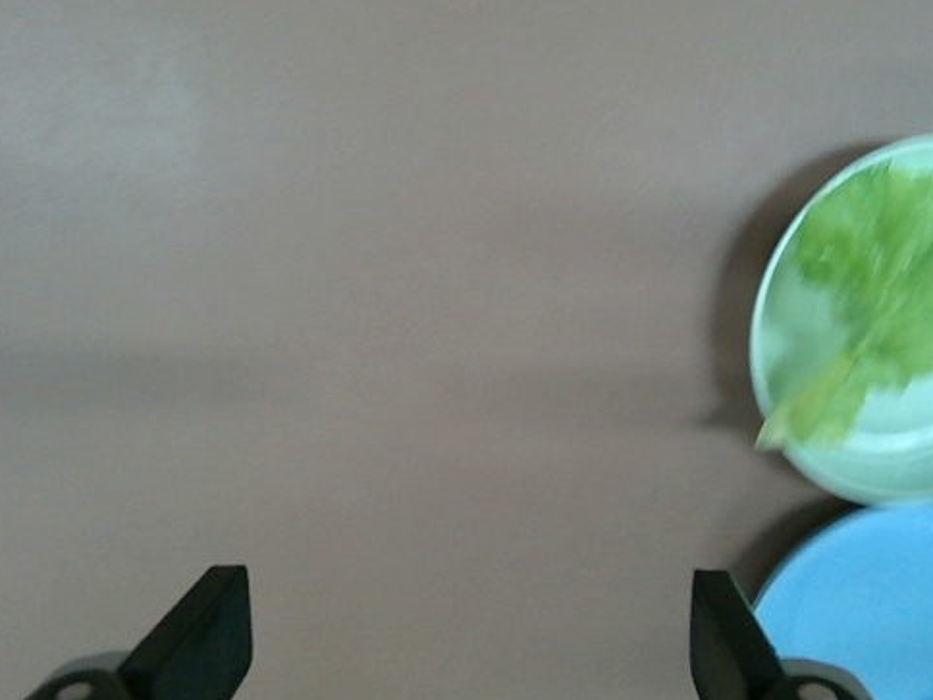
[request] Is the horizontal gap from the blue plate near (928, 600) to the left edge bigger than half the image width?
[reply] yes
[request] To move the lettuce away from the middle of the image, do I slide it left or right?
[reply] right
